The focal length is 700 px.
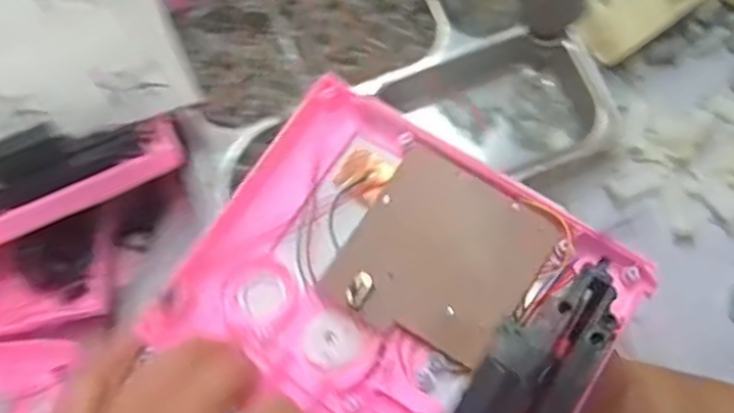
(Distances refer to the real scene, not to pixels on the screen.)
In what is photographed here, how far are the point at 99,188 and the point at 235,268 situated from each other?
7.92 inches

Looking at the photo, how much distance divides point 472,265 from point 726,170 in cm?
29.6

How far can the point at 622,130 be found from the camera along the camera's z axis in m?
0.477

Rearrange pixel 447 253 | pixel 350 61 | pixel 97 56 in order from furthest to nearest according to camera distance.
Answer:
pixel 350 61, pixel 97 56, pixel 447 253

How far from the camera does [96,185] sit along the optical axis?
463 millimetres

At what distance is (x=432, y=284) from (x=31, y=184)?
29.0 centimetres

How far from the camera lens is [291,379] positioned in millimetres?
280

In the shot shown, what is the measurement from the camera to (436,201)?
11.59 inches

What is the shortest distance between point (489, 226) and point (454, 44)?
0.840 feet

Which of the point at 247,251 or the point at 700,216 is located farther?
the point at 700,216

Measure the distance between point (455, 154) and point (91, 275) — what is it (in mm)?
291

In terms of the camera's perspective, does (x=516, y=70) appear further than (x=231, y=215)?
Yes

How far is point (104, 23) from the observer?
44.5 centimetres

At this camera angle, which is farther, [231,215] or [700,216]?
[700,216]

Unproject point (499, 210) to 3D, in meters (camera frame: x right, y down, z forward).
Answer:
(0.057, 0.002, 0.294)

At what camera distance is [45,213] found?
1.492 ft

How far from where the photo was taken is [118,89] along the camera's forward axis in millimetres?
467

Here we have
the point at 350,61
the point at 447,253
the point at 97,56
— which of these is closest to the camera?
the point at 447,253

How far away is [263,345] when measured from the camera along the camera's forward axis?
0.287m

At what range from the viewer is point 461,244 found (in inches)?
11.41

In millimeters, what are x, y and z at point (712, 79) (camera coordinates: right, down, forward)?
(267, -99, 509)

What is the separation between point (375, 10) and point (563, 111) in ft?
0.521

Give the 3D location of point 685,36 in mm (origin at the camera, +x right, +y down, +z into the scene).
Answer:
(247, -133, 515)
